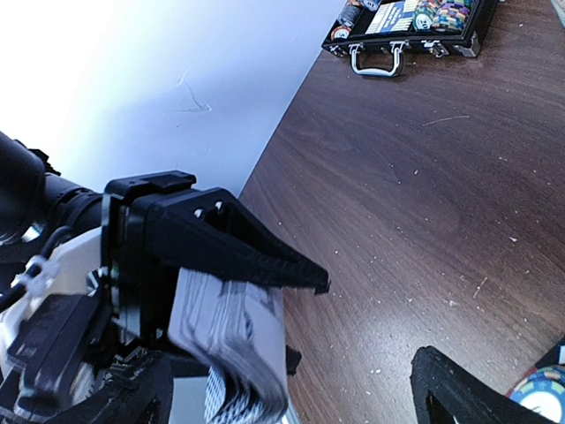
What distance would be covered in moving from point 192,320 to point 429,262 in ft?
0.69

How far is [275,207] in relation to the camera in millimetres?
487

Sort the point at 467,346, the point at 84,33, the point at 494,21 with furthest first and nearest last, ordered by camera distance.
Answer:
the point at 84,33, the point at 494,21, the point at 467,346

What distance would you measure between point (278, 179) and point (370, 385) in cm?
35.9

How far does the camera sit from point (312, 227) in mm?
388

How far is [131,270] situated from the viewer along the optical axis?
0.381ft

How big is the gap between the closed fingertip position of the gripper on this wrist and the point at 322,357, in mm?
233

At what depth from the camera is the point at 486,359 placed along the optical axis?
6.39 inches

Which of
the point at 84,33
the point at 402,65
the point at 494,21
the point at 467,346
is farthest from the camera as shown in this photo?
the point at 84,33

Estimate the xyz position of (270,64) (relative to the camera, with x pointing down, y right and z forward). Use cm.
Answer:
(-29.4, -3.3, 56.4)

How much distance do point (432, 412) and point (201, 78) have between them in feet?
2.02

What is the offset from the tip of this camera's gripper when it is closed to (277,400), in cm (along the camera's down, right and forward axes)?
(0.8, -0.5, -0.8)

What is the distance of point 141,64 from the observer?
0.50m

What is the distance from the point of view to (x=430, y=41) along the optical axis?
26.2cm

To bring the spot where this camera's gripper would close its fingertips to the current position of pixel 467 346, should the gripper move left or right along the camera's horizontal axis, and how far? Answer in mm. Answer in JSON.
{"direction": "right", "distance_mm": 133}

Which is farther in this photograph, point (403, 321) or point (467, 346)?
point (403, 321)

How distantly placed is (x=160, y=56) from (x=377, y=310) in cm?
56.8

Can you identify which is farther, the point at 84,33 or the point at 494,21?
the point at 84,33

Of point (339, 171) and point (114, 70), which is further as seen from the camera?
point (114, 70)

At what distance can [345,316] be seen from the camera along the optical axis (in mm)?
292

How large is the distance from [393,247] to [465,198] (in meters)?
0.08

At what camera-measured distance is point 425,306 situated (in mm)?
222

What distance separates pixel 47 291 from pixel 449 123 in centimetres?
32.1

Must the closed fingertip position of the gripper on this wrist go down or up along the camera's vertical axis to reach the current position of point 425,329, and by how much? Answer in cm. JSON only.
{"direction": "down", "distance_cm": 4.4}

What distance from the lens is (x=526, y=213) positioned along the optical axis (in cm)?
17.3

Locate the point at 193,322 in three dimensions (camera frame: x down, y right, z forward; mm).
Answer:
(37, -30, 89)

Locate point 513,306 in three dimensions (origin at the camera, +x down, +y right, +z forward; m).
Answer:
(0.069, 0.159, 0.161)
